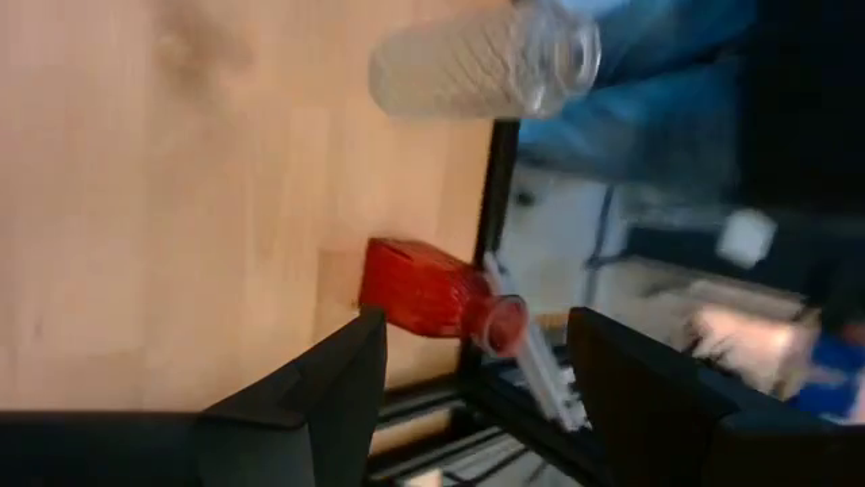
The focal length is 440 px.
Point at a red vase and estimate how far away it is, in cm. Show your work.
Pixel: (430, 291)
Edge pixels: (365, 270), (526, 323)
Span in the image = √((526 − 365)² + (323 − 270)²) = 169 px
Real span ≈ 11.5 cm
Depth = focal length × real span / span in the image = 440 × 11.5 / 169 = 29.9 cm
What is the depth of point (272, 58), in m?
0.24
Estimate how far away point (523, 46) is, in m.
0.20
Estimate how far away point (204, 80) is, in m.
0.23
